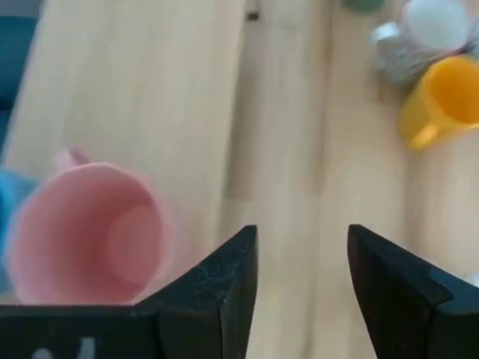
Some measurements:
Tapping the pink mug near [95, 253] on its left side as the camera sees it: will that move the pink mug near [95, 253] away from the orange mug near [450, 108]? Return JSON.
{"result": "no"}
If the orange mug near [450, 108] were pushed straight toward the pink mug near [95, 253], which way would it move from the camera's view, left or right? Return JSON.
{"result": "left"}
